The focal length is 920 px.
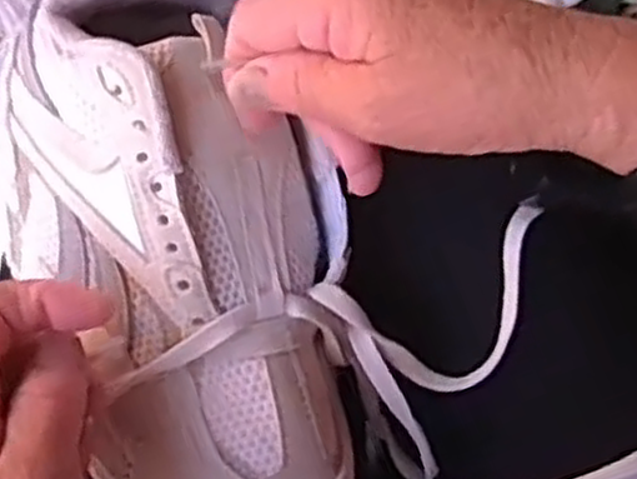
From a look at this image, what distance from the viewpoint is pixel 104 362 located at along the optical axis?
1.110 ft

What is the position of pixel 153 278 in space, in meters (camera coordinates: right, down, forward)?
(-0.058, 0.013, 0.328)

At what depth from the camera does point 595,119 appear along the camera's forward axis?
0.876 ft

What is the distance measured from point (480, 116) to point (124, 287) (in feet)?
0.473

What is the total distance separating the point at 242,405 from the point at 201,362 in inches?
0.86

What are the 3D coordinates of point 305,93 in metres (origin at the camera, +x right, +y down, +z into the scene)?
(-0.004, -0.048, 0.295)

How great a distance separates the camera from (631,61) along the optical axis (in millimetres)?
265

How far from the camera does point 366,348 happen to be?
1.161 feet

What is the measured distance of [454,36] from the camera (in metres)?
0.267

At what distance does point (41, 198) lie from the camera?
34.9 cm

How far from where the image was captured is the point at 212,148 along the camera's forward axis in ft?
1.076

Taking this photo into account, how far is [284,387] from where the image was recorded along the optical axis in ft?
1.091

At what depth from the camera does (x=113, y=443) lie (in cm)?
34.8

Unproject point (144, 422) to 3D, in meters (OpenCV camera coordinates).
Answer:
(-0.063, 0.065, 0.342)

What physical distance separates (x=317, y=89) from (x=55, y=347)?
0.405 ft
